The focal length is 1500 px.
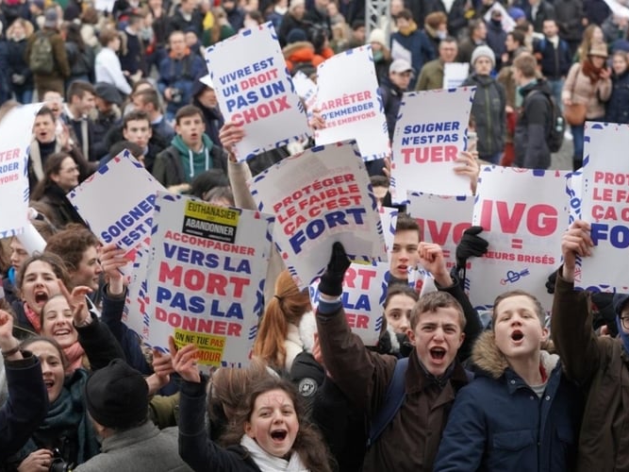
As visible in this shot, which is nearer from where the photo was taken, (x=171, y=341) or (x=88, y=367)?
(x=171, y=341)

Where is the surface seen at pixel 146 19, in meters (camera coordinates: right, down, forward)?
(-2.76, -3.56, 24.64)

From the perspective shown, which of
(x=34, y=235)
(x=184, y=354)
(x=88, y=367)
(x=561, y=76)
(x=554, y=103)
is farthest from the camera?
(x=561, y=76)

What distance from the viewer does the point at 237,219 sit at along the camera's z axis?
20.8 ft

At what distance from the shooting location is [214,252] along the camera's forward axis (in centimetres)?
634

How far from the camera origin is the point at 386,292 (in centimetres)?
803

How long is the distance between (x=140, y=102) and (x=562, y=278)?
952 centimetres

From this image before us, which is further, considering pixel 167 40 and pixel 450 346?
pixel 167 40

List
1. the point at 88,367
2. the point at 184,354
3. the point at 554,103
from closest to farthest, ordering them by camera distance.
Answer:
1. the point at 184,354
2. the point at 88,367
3. the point at 554,103

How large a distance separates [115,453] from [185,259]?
0.86 metres

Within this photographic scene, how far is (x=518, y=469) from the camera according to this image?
6.48 metres

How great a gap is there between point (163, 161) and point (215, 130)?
6.03ft

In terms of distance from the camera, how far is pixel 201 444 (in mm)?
5996

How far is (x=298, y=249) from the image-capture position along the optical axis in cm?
679

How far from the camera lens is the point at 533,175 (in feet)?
27.2

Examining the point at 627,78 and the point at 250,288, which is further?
the point at 627,78

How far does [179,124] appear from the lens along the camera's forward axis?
13473 millimetres

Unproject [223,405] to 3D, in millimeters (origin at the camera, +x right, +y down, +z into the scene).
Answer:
(-413, 765, 6769)

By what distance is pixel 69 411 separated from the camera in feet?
23.0

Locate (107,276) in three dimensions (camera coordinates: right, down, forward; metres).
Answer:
(-1.05, 0.20, 7.57)

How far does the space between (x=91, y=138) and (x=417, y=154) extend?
6627 millimetres

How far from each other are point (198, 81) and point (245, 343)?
8.66 metres

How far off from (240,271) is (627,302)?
176 cm
